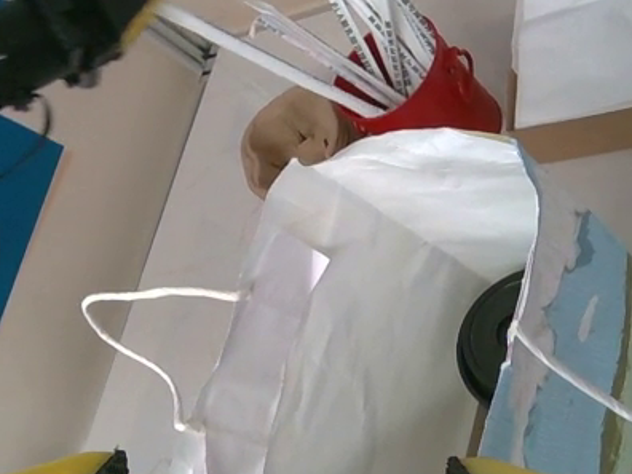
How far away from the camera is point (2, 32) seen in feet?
1.227

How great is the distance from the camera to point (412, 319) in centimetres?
37.6

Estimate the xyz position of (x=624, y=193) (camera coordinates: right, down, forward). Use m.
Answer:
(0.221, -0.030, 0.462)

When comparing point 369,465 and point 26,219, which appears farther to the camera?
point 26,219

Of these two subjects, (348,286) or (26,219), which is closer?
(348,286)

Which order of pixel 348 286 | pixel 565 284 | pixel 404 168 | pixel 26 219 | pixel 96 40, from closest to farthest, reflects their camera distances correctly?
pixel 565 284
pixel 404 168
pixel 348 286
pixel 96 40
pixel 26 219

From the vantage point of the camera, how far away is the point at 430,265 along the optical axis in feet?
1.251

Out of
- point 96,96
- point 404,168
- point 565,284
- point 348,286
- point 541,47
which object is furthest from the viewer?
point 96,96

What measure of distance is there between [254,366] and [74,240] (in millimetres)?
630

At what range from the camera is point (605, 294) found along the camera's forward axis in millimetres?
279

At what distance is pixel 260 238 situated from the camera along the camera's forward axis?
0.298m

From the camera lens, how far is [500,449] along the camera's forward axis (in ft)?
0.713

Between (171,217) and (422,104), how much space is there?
0.458m

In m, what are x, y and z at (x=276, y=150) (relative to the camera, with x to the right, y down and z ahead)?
(-0.039, -0.084, 0.620)

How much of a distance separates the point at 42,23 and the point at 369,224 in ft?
0.777

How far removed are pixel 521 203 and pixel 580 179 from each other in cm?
23.1

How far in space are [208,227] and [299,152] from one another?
0.681ft

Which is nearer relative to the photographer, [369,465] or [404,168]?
[404,168]

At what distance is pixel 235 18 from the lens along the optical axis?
891 mm

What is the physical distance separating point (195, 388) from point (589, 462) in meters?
0.488

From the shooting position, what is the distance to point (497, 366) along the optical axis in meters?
0.334

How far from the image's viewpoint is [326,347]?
1.093 feet

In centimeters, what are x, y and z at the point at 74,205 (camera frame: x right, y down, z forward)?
(-33.4, -4.4, 84.8)
